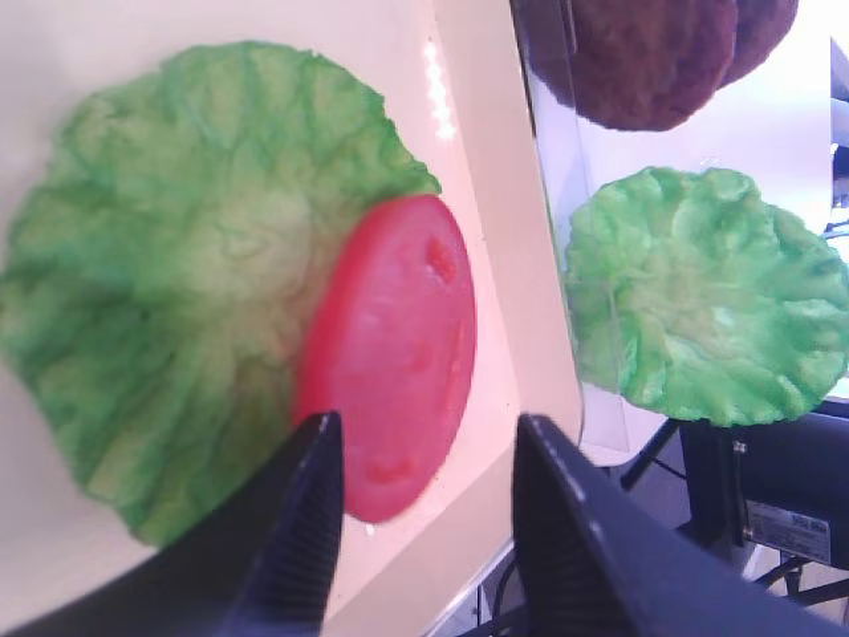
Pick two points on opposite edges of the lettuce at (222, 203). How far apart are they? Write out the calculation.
True size ≈ 10.3 cm
Opposite edges: (64, 456), (317, 54)
Size in the image = √((317 − 64)² + (456 − 54)²) = 475 px
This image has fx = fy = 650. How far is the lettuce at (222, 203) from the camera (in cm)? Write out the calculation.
Distance from the camera = focal length × true size ÷ size in the image = 650 × 10.3 ÷ 475 = 14.1 cm
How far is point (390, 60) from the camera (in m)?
0.20
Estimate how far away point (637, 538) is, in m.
0.08
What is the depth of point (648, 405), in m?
0.30
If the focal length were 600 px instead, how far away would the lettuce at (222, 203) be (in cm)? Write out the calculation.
Distance from the camera = focal length × true size ÷ size in the image = 600 × 10.3 ÷ 475 = 13.0 cm
